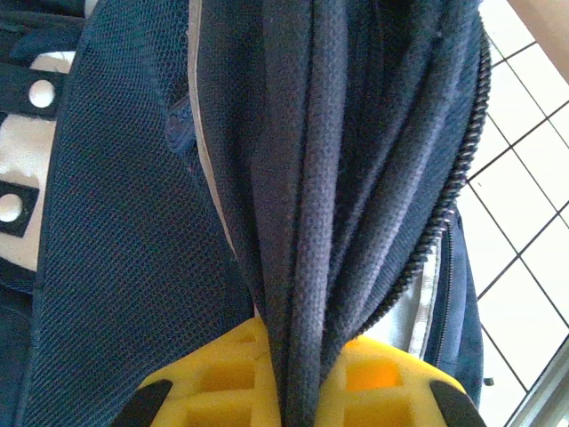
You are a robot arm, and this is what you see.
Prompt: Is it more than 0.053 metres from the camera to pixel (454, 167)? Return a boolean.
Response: True

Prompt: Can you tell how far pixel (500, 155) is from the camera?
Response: Around 0.429 metres.

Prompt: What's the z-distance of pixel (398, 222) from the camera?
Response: Around 0.065 metres.

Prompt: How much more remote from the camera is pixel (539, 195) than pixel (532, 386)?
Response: Around 0.082 metres.

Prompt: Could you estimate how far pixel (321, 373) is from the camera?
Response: Around 0.065 metres.

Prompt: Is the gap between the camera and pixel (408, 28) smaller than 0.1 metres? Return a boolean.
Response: True

